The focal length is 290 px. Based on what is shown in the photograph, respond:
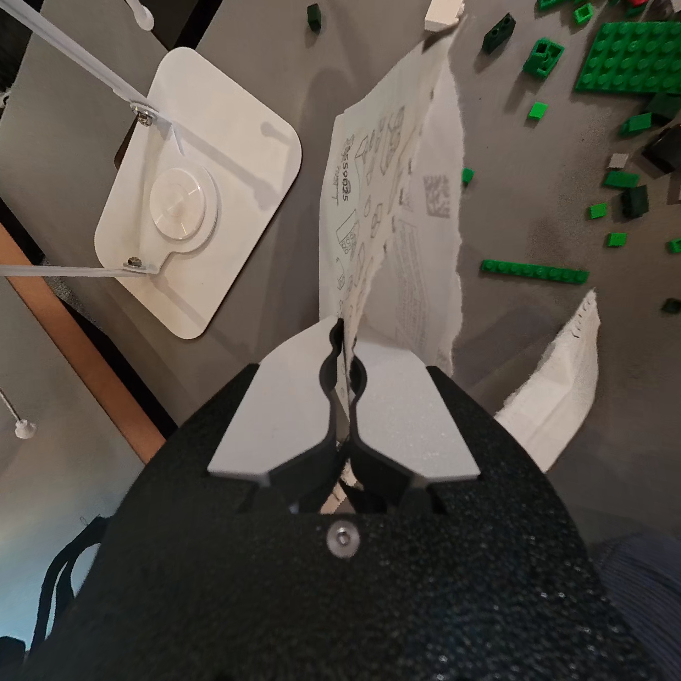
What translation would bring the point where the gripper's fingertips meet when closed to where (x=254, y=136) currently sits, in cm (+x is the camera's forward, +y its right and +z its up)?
(9.9, -7.3, 16.4)

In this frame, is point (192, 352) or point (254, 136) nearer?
point (254, 136)

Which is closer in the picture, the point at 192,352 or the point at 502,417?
the point at 502,417

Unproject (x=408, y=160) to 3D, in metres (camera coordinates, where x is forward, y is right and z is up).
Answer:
(0.077, 0.018, 0.049)

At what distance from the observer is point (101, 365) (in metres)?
0.313

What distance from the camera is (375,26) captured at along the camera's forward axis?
0.207 metres

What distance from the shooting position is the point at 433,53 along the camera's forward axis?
70 millimetres

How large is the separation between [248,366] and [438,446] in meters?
0.062

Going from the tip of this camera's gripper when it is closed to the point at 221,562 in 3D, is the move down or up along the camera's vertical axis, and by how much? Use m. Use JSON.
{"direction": "down", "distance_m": 0.045}

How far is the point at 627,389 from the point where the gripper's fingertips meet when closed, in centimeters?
20.9

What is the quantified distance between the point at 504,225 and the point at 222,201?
9.29 inches

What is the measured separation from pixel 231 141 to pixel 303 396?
0.265 meters

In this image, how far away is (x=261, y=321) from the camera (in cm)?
27.4

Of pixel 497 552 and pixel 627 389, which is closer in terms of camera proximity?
pixel 497 552

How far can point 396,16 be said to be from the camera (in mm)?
202

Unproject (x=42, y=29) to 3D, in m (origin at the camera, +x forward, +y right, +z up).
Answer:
(0.169, -0.176, 0.184)

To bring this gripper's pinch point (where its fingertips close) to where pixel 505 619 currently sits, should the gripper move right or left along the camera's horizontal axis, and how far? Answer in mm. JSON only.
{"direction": "right", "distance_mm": 23}

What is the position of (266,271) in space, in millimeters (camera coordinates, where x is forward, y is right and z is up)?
(264, -68, 64)

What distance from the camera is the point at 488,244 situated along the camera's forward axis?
208 mm

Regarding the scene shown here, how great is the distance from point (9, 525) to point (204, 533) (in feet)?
1.885

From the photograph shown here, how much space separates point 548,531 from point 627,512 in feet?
0.807

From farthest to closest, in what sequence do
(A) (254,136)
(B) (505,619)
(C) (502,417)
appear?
(A) (254,136) → (C) (502,417) → (B) (505,619)

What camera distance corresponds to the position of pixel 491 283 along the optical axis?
0.696 ft

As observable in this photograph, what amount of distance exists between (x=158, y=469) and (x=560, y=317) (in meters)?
0.245

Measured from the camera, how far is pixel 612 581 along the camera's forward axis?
0.609 ft

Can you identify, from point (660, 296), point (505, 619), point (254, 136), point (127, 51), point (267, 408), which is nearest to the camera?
point (505, 619)

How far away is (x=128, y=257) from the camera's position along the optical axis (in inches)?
11.92
